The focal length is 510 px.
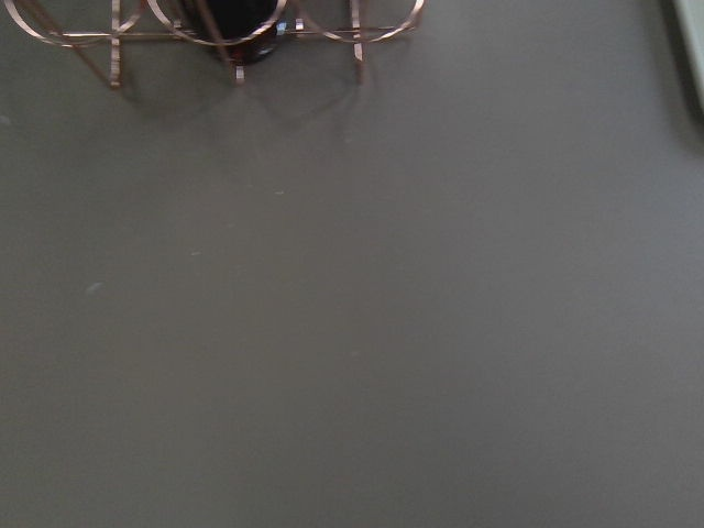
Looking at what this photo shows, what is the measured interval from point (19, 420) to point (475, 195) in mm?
348

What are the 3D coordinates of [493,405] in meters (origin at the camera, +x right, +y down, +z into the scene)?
(0.096, 0.094, 0.348)

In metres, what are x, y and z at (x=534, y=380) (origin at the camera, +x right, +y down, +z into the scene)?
(0.124, 0.078, 0.351)

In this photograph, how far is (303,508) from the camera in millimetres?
337

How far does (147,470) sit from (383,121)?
28.9cm

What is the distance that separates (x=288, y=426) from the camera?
343 mm

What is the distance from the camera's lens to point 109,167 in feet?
1.179

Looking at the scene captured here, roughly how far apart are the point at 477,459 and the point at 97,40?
397mm

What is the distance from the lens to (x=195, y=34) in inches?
13.96

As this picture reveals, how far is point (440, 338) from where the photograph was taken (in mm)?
354

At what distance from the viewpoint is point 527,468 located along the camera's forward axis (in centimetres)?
34.3

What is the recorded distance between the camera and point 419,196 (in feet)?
1.202

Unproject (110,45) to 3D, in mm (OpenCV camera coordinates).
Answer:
(-175, -161, 370)

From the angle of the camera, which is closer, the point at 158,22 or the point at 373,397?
the point at 373,397

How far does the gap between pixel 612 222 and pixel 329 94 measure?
0.734ft

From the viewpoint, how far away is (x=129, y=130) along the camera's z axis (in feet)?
1.192

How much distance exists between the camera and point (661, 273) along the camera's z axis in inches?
14.24

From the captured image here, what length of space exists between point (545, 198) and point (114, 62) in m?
0.324

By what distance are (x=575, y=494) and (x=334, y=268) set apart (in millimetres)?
221

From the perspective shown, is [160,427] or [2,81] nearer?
[160,427]
